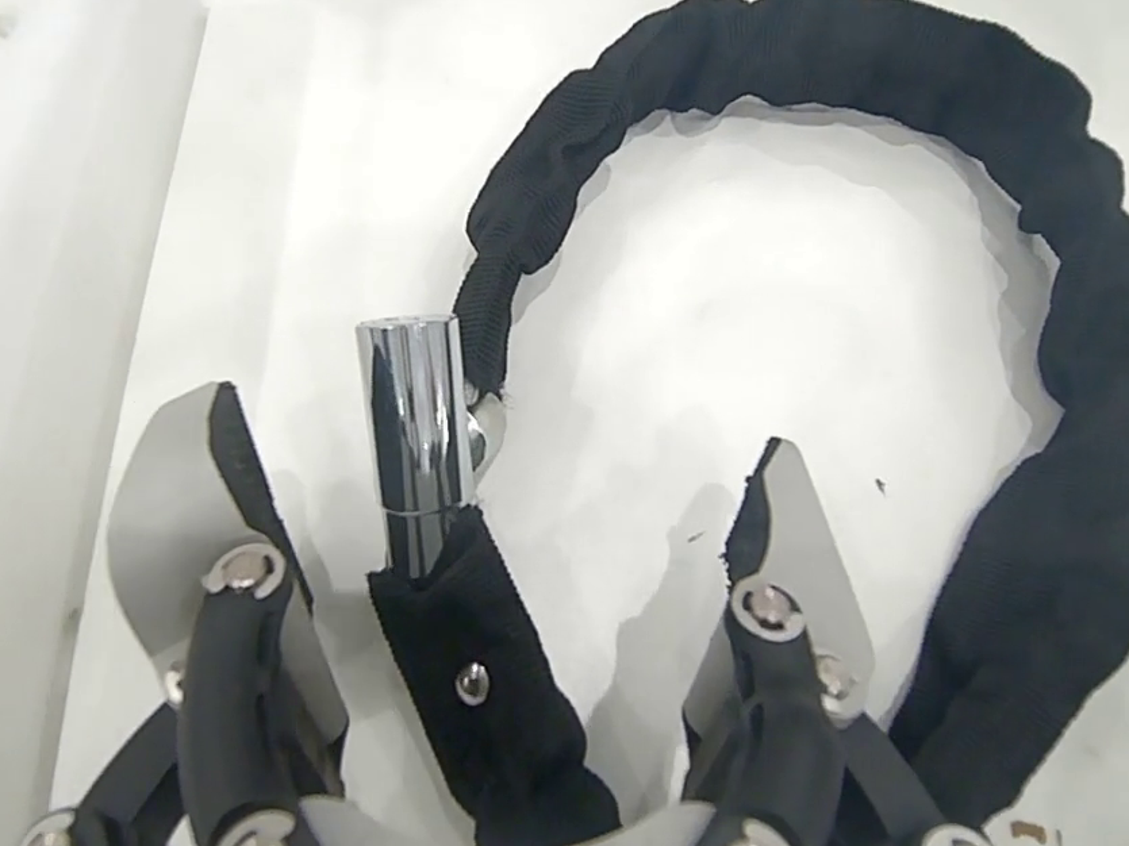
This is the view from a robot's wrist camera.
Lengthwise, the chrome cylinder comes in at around 4 centimeters.
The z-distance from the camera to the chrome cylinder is 11 centimeters.
